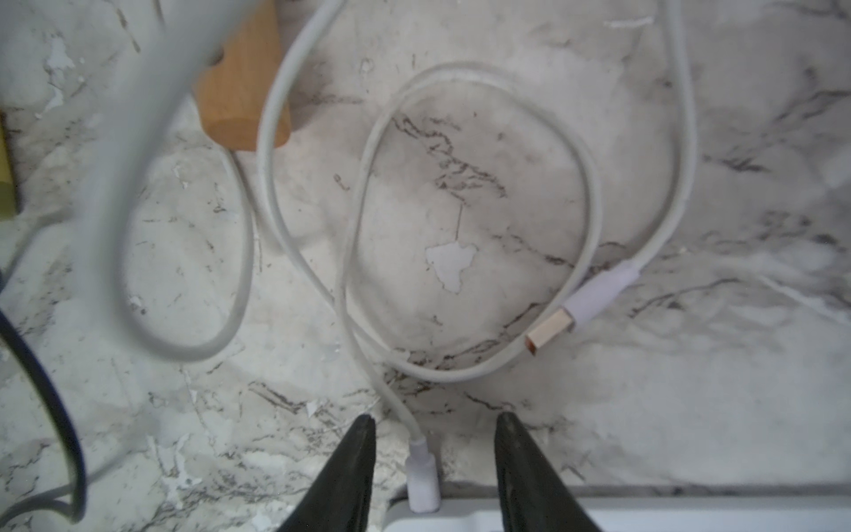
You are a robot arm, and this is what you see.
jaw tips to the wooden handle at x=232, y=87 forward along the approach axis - 24 mm.
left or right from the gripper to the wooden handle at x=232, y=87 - Left.
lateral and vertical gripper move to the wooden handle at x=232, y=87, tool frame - 51 mm to the left, 92 mm up.
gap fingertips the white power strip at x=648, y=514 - 72 mm.
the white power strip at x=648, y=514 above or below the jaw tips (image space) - Below.
